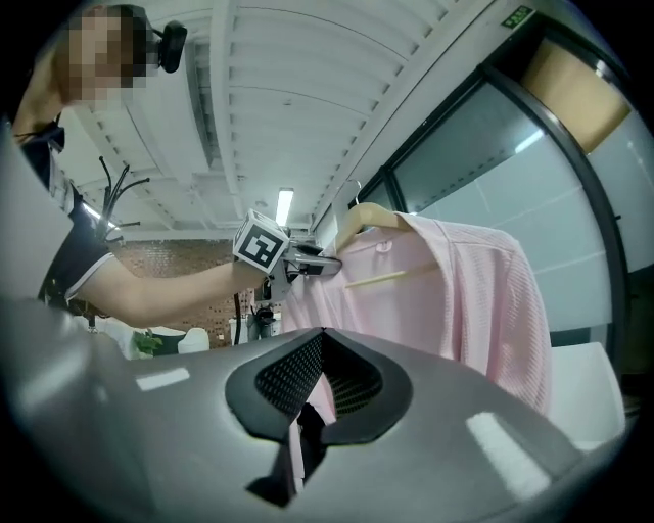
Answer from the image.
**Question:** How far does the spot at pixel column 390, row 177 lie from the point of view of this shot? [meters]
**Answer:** 1.78 m

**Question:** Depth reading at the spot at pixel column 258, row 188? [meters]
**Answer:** 2.33 m

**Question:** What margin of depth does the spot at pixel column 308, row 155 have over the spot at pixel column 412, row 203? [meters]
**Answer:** 0.31 m

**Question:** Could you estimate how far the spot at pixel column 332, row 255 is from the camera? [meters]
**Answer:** 0.31 m

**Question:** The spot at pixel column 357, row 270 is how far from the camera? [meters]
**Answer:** 0.28 m

